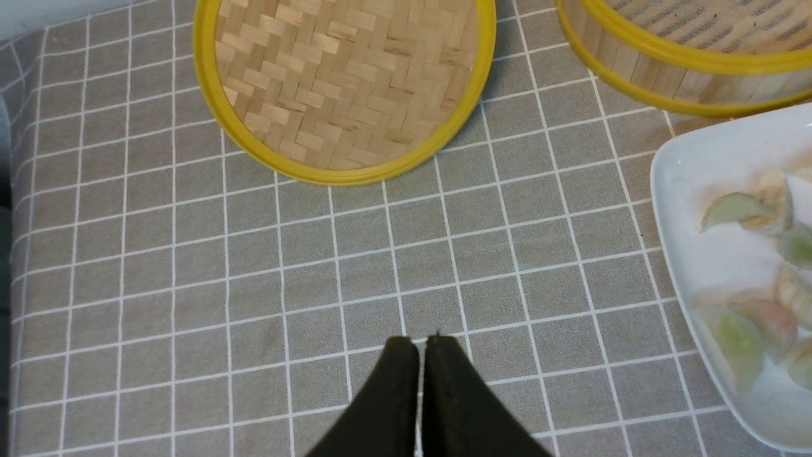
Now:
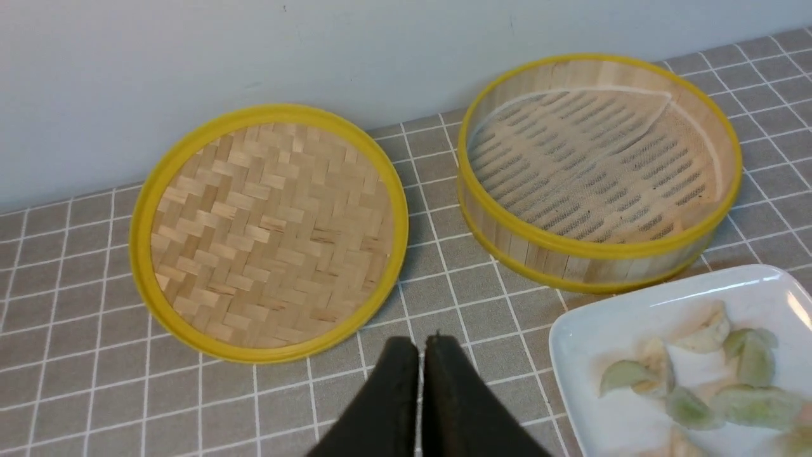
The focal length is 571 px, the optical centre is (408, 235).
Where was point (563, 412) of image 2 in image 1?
[657, 247]
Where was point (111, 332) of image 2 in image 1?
[185, 148]
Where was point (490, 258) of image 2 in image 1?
[588, 73]
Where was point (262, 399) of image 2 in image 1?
[338, 221]
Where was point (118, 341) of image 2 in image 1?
[193, 157]
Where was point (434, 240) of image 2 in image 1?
[523, 51]
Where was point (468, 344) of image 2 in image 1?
[555, 174]
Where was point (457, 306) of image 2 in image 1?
[545, 129]
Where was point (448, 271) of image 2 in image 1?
[537, 89]
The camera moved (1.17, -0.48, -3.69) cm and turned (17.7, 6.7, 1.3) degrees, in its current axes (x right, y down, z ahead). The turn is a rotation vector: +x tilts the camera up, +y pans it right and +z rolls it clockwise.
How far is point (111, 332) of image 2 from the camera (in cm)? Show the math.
Match in image 1: (185, 148)
Lens distortion: small
Corrected for the turn = (185, 148) rotated by (-17.7, -6.7, -1.3) degrees = (103, 332)
Disparity in x = 103 - 111 = -8 px, too small to triangulate
Depth by eye: about 54.1 cm
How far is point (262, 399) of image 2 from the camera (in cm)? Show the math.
Match in image 1: (338, 221)
Lens distortion: small
Corrected for the turn = (338, 221) rotated by (-17.7, -6.7, -1.3) degrees = (266, 406)
Disparity in y = 406 - 399 = 7 px, too small to triangulate
Depth by eye: about 49.2 cm
